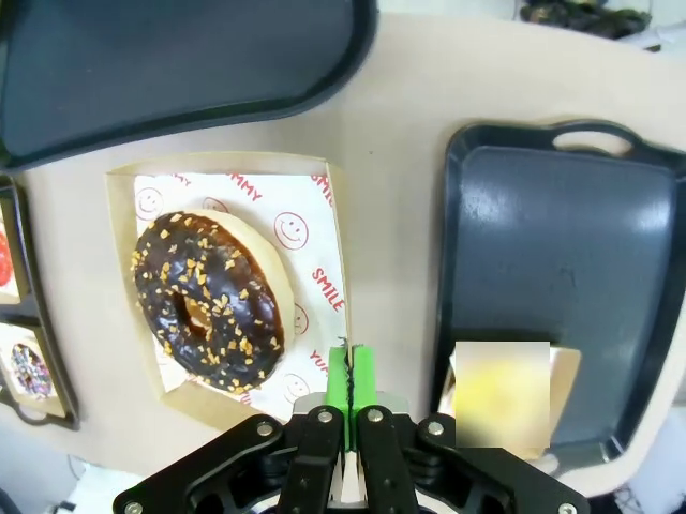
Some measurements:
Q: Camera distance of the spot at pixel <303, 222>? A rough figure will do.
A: It's roughly 15 cm from the lens.
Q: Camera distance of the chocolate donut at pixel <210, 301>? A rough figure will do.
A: It's roughly 16 cm from the lens.
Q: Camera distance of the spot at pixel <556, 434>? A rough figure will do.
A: It's roughly 39 cm from the lens.
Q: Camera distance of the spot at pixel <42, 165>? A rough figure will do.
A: It's roughly 35 cm from the lens.
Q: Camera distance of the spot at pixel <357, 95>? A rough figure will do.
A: It's roughly 31 cm from the lens.
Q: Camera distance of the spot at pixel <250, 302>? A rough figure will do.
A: It's roughly 16 cm from the lens.
